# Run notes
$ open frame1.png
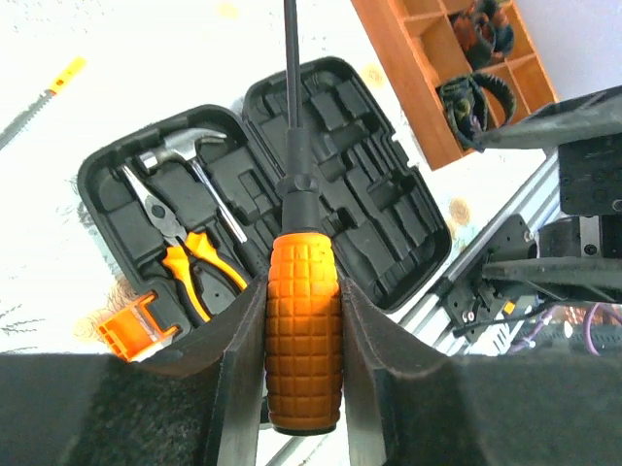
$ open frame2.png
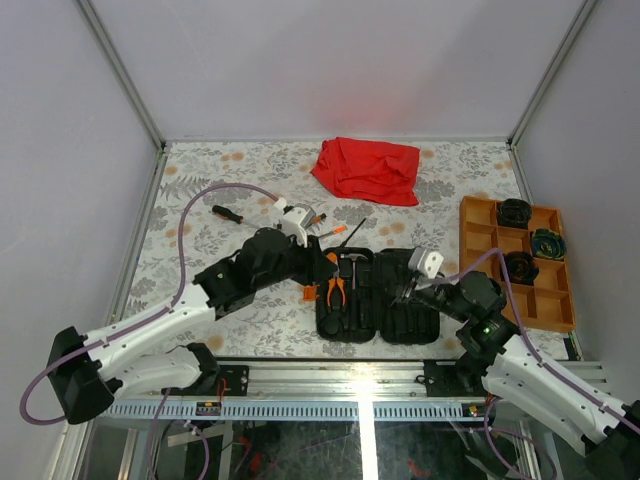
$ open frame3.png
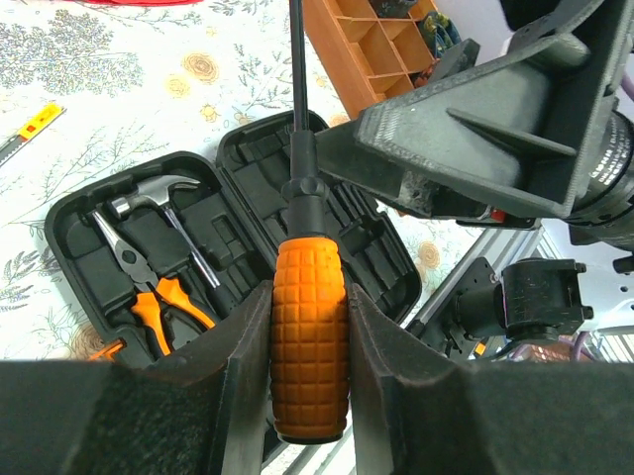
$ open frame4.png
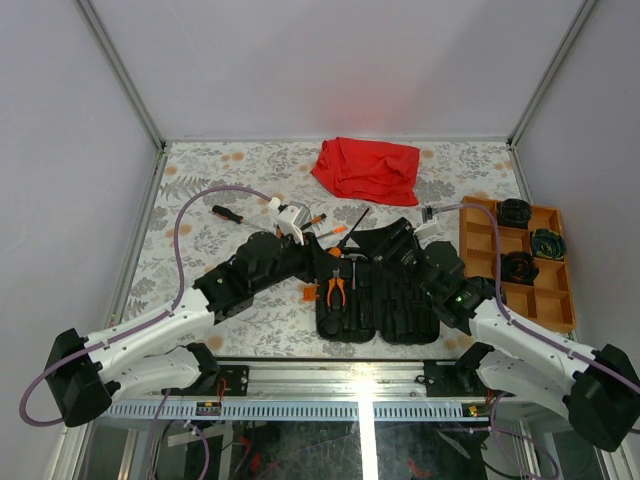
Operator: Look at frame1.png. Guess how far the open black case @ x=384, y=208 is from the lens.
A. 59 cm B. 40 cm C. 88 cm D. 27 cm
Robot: B
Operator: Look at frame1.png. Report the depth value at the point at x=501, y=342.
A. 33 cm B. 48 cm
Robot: B
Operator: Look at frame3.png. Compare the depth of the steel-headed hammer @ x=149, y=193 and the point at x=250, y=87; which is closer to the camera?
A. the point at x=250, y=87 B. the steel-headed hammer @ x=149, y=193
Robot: B
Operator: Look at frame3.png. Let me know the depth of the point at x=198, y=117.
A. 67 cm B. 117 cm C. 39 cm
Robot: C
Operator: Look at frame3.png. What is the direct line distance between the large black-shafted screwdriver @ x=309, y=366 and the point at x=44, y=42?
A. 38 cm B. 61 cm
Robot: A
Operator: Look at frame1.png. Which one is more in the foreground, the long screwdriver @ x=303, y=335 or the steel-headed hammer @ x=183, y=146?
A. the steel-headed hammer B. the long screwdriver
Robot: B
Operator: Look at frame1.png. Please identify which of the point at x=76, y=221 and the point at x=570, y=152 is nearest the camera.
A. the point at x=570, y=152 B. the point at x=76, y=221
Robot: A
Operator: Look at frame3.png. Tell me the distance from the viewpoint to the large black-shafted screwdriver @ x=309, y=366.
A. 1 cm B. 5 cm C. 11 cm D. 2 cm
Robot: C
